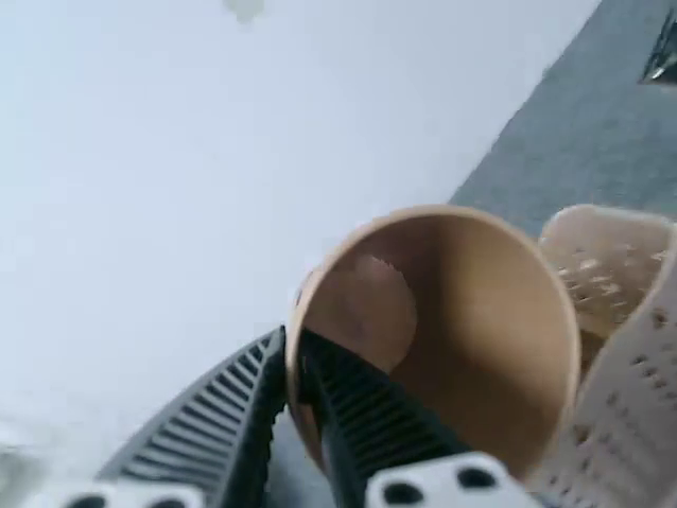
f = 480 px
camera proximity the point at [133, 455] vs the point at [591, 149]: The point at [133, 455]
more remote of the point at [505, 414] and the point at [433, 346]: The point at [433, 346]
depth to the point at [121, 275]: 58.3 cm
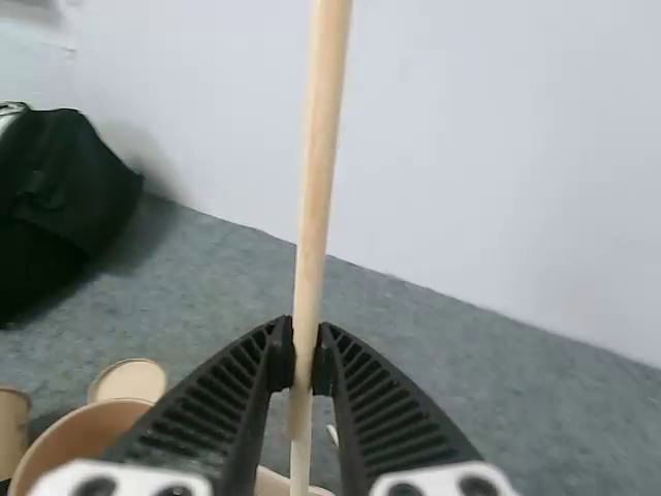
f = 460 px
camera proximity the point at [489, 447] vs the point at [420, 344]: The point at [489, 447]
more remote of the point at [501, 411] and the point at [195, 188]: The point at [195, 188]
depth to the point at [102, 54]: 57.5 cm
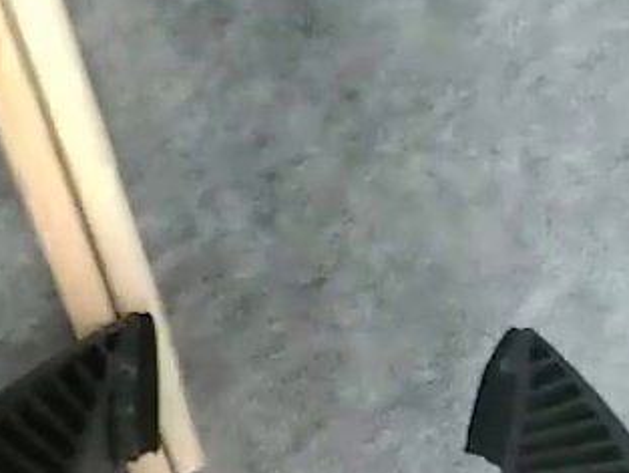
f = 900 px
camera proximity the point at [611, 95] vs the point at [332, 182]: The point at [332, 182]
depth to the point at [356, 262]: 15.5 cm
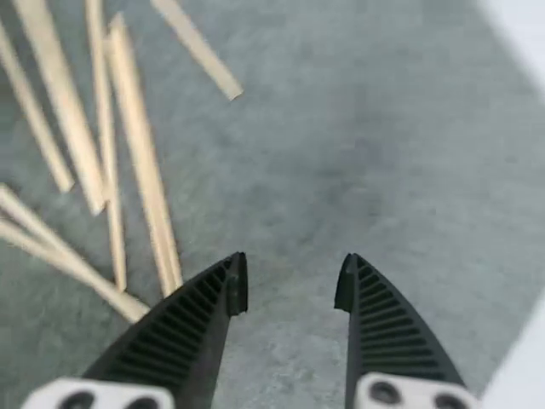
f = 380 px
camera proximity the point at [265, 77] vs the point at [511, 287]: The point at [265, 77]
depth to the point at [507, 307]: 44.9 cm
